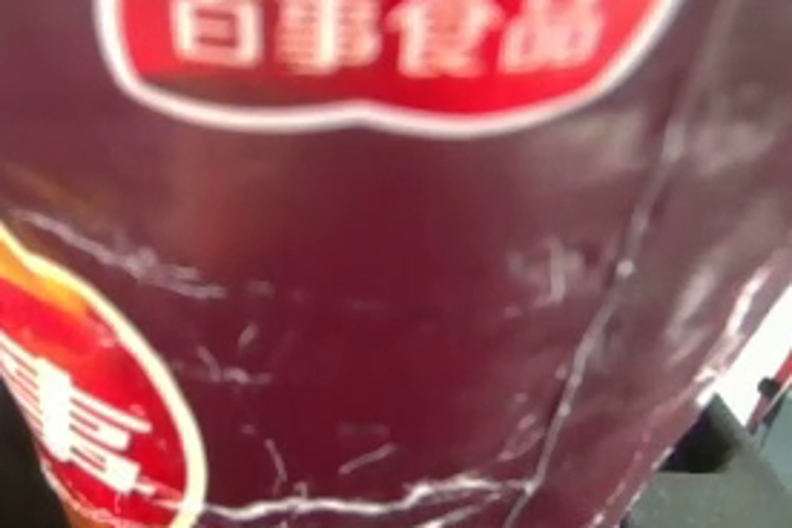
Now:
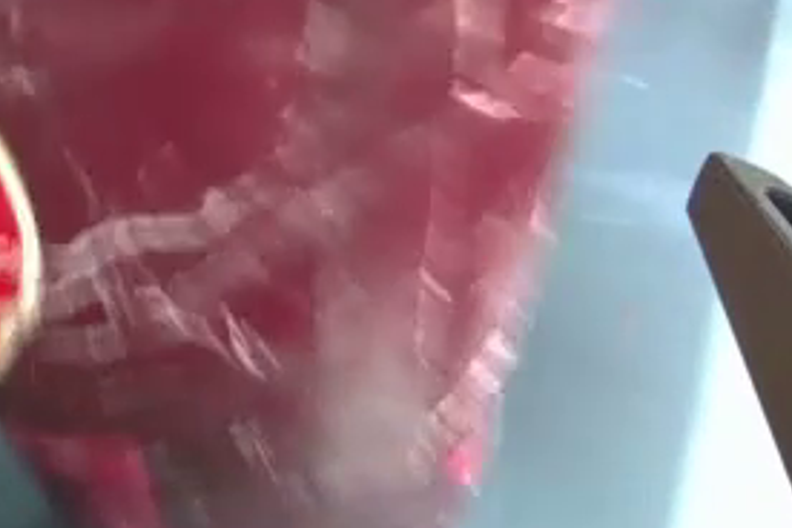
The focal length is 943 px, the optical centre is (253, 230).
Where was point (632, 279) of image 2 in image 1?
out of view
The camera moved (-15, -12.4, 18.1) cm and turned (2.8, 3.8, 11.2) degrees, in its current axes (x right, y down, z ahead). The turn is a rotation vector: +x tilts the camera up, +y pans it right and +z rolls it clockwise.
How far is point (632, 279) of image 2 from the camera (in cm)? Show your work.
Match in image 1: out of view, so can't triangulate
Depth ≈ 24.6 cm
